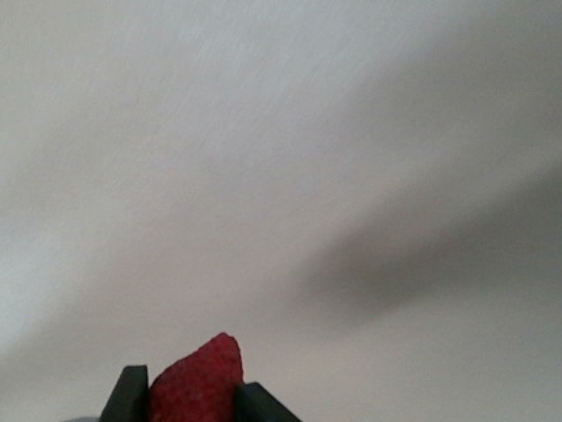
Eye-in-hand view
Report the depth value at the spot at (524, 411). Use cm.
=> 23.3 cm.
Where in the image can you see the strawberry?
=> (197, 406)
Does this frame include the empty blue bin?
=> No.
